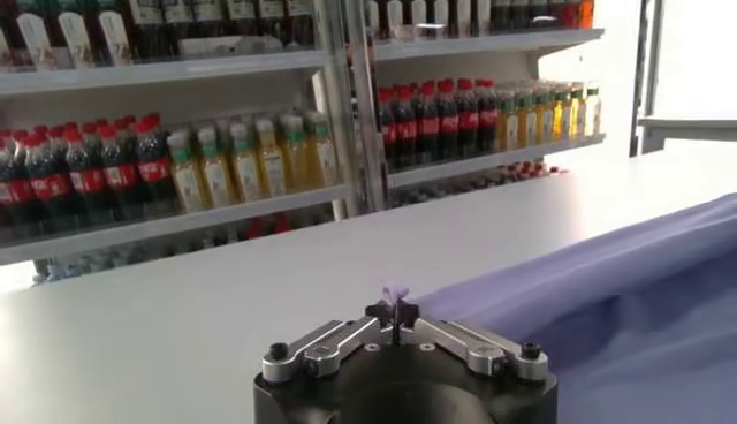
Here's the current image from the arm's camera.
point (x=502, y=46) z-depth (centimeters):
118
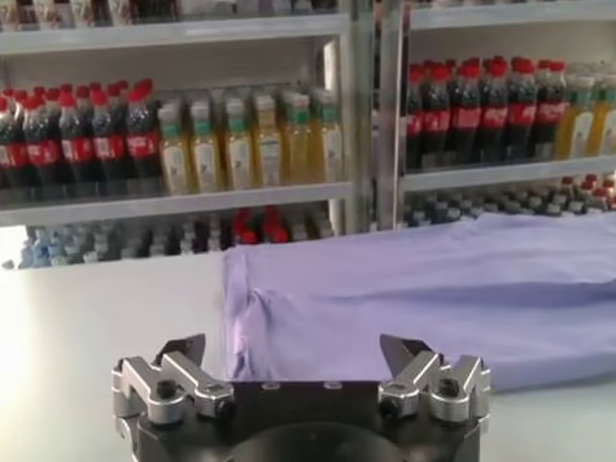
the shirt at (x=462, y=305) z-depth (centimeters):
38
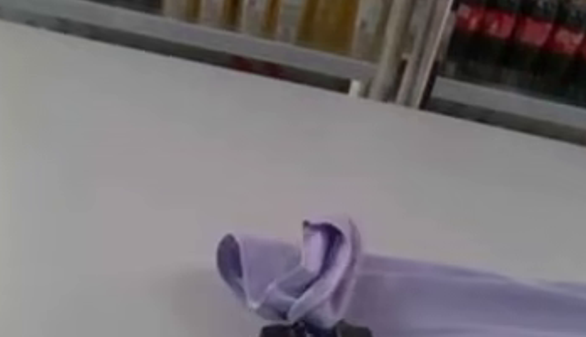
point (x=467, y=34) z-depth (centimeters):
101
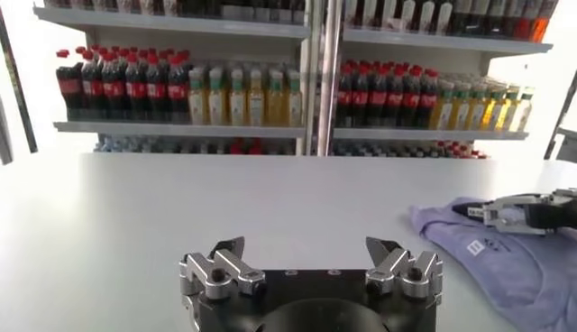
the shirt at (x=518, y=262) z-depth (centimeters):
30
